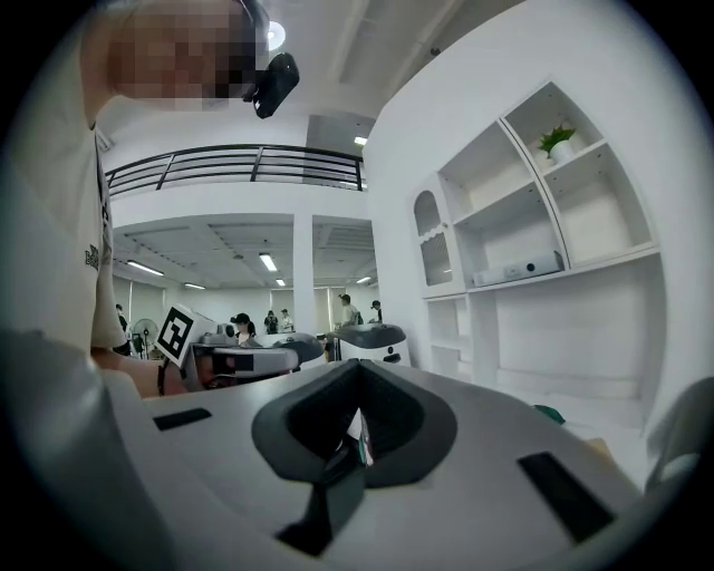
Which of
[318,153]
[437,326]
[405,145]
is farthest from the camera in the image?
[318,153]

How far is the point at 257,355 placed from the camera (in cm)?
16.7

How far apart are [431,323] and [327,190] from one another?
202.5 cm

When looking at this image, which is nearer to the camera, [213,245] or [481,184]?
[481,184]

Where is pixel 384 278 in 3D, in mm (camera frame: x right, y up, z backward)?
(276, 5, -1910)

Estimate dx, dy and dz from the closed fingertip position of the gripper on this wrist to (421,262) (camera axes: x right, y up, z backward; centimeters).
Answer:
(35.8, 14.6, -82.7)

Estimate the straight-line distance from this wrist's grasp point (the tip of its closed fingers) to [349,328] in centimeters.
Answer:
131.6

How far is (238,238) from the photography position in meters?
2.696

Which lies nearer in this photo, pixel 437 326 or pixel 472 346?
pixel 472 346

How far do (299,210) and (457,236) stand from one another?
1798 mm

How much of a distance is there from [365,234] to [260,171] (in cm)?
199.0

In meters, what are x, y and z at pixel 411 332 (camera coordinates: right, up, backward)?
(0.456, -0.488, -1.433)

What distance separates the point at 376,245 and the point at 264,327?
18.677 ft

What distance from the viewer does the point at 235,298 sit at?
5.488 meters

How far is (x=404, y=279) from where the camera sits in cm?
152.4

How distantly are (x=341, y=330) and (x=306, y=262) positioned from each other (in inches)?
35.46

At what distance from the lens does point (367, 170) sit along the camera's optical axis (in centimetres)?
224.9

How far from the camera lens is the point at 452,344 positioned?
2.553 feet

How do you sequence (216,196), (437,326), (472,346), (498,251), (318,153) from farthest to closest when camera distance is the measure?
(318,153)
(216,196)
(437,326)
(498,251)
(472,346)

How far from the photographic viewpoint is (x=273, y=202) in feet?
5.876

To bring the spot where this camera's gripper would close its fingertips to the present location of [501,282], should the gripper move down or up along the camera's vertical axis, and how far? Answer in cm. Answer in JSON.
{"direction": "up", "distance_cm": 3.8}

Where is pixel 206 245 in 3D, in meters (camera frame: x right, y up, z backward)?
(-2.946, 0.629, -2.537)

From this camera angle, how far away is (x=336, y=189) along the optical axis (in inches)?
82.74

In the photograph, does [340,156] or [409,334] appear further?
[340,156]

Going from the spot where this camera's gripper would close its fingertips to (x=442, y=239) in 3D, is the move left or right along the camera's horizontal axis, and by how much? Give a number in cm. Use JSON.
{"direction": "right", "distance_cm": 41.7}

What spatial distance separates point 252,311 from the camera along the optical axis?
5.624m

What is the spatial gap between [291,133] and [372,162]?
1.762 metres
